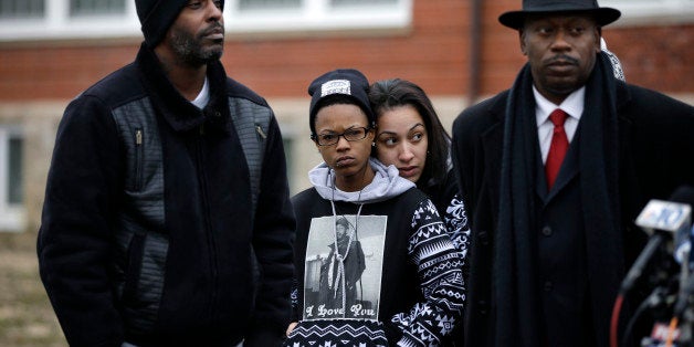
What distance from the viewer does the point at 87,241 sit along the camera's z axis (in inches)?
293

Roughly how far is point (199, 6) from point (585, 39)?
50.2 inches

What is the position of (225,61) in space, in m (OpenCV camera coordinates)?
(-1.52, -1.41, 30.19)

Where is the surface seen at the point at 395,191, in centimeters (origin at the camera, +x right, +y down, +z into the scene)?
(18, 7, 922)

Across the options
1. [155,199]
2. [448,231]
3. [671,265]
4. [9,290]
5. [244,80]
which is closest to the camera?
[671,265]

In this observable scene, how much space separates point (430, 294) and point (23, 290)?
592 inches

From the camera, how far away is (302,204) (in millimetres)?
9515

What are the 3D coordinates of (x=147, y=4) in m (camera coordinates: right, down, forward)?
(-0.66, -0.56, 7.95)

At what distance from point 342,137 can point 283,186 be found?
911 mm

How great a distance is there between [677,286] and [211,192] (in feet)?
7.04

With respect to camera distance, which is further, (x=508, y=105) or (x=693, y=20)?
(x=693, y=20)

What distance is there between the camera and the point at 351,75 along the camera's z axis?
9.68m

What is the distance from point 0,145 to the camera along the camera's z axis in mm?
33983

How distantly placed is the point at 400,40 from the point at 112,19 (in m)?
5.26

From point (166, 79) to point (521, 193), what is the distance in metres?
1.22

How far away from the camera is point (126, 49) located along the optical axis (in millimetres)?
31816

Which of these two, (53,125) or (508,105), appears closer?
(508,105)

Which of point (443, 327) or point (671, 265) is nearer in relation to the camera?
point (671, 265)

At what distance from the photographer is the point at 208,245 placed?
7.74m

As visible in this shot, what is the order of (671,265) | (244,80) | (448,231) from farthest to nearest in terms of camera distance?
(244,80)
(448,231)
(671,265)

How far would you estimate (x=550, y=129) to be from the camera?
813 centimetres

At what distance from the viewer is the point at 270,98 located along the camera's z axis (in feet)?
99.3

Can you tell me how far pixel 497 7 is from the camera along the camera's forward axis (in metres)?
27.6
